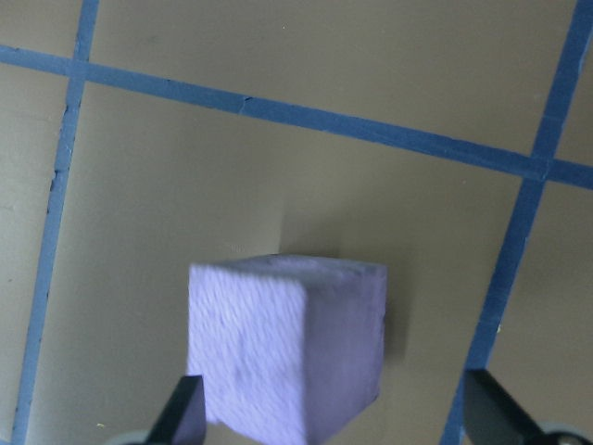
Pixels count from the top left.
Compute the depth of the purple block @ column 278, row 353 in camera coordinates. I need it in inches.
I'd say 6.0 inches.
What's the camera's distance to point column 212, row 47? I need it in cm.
21.5 centimeters.
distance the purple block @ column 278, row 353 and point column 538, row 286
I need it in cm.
Roughly 12.6 centimeters in a straight line.
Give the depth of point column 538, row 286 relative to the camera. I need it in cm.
The camera is 19.5 centimeters from point column 538, row 286.
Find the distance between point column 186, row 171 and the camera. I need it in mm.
Its depth is about 225 millimeters.
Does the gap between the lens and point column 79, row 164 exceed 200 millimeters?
yes
